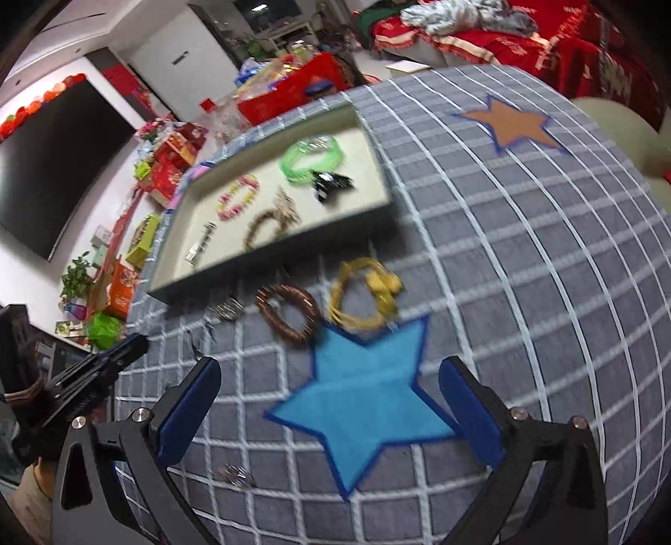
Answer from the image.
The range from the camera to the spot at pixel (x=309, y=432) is 15.6 centimetres.
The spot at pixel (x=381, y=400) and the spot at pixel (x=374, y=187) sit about 18.4 centimetres from each other.
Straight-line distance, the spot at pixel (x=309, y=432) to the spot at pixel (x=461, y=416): 11.1 centimetres.
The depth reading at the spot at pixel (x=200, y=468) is 17.0 centimetres.
